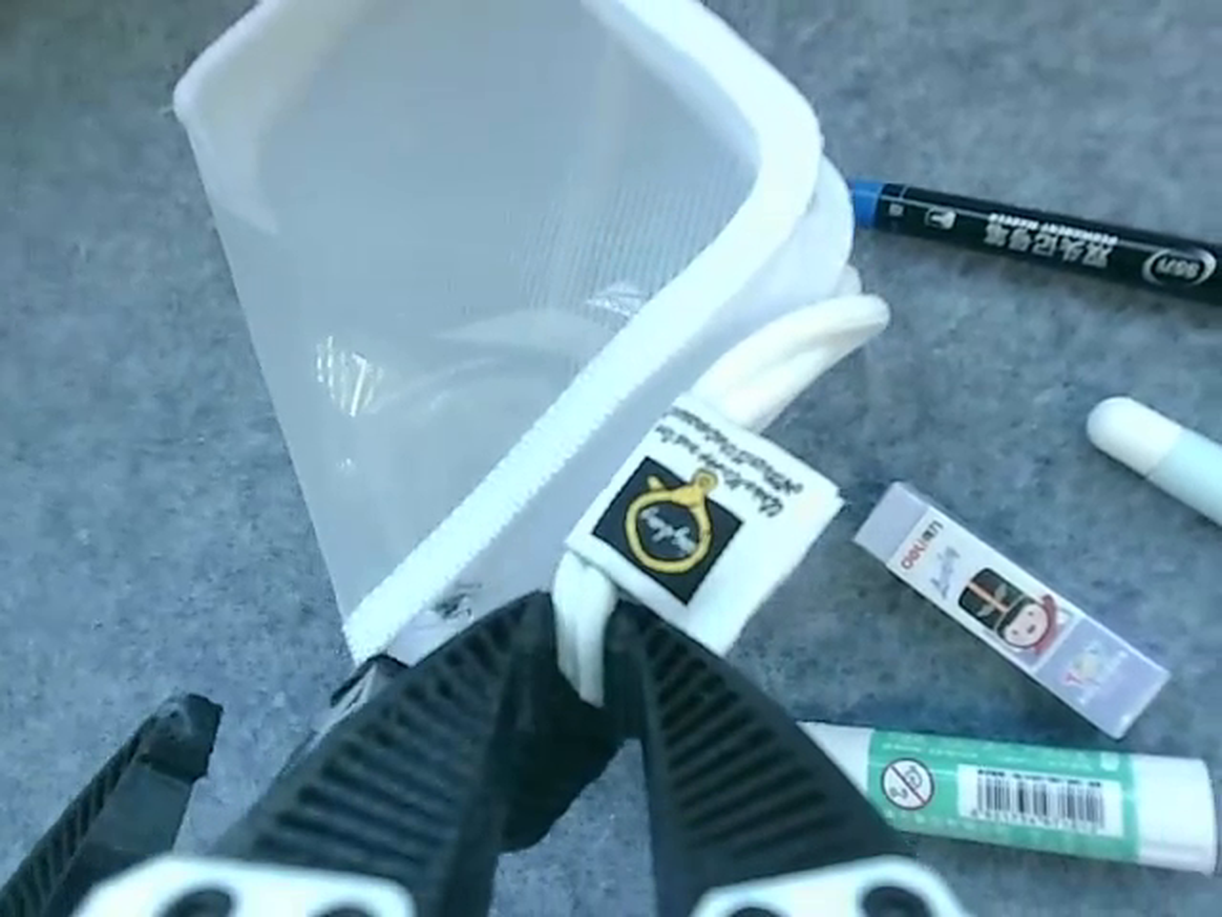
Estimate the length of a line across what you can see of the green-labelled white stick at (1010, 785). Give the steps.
Actual span ≈ 1.9 cm
Edges: (1004, 845), (1015, 744)
Span in the image = √((1015 − 1004)² + (845 − 744)²) = 102 px
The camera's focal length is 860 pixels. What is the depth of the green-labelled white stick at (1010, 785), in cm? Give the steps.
Distance = focal length × actual span / span in the image = 860 × 1.9 / 102 = 16.0 cm
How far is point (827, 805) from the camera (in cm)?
8.7
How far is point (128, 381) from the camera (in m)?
0.32
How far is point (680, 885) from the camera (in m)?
0.08
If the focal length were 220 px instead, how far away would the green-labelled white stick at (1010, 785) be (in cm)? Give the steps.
Distance = focal length × actual span / span in the image = 220 × 1.9 / 102 = 4.1 cm
